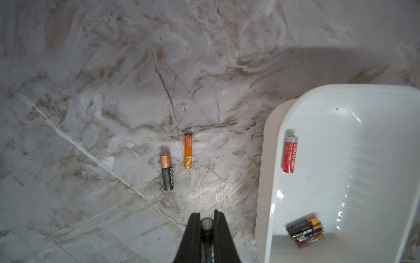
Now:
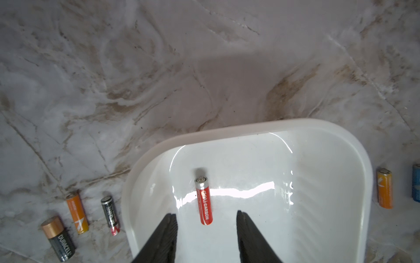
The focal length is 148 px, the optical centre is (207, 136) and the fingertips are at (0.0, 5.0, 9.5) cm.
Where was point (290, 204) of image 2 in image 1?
[348, 168]
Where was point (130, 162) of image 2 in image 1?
[238, 116]
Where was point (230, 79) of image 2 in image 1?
[326, 65]
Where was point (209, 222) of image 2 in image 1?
[292, 171]
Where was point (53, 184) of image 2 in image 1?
[173, 125]
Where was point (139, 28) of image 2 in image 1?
[273, 18]
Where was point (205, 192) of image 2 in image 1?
[295, 146]
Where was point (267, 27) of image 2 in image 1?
[358, 33]
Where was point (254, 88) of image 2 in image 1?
[341, 75]
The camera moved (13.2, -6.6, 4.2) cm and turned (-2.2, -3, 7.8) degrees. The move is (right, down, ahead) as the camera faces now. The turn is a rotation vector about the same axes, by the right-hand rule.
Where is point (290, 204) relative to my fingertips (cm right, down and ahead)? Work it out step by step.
Same point in image 1: (348, 168)
Lens distortion: small
With the camera's turn undone = (348, 168) rotated by (2.2, 3, -7.8) degrees = (366, 143)
Shift in x = 366 − 290 = 76 px
Pixels from centre = 366 − 207 = 159 px
Depth = (focal length × move right − pixels from centre × move ahead) / shift = (148 × 13.2 − 159 × 4.2) / 76 = (1953.6 − 667.8) / 76 = 1285.8 / 76 = 16.9 cm
Right of the camera ≈ 9.6 cm
Down from the camera ≈ 7.2 cm
From the fingertips = (right, down, depth) − fingertips = (9.6, 7.2, 16.9) − (0.0, 5.0, 9.5) = (9.6, 2.2, 7.4) cm
Would closing now pinch that exact spot? no
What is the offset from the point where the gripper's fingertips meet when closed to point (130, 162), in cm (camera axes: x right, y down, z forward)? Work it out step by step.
Same point in image 1: (238, 116)
Lens distortion: small
With the camera's turn undone = (238, 116) rotated by (2.2, 3, -7.8) degrees = (243, 105)
Shift in x = 243 − 130 = 113 px
Pixels from centre = 243 − 207 = 36 px
Depth = (focal length × move right − pixels from centre × move ahead) / shift = (148 × 13.2 − 36 × 4.2) / 113 = (1953.6 − 151.2) / 113 = 1802.4 / 113 = 16.0 cm
Right of the camera ≈ -8.4 cm
Down from the camera ≈ 2.5 cm
From the fingertips = (right, down, depth) − fingertips = (-8.4, 2.5, 16.0) − (0.0, 5.0, 9.5) = (-8.4, -2.5, 6.5) cm
Would closing now pinch that exact spot? no
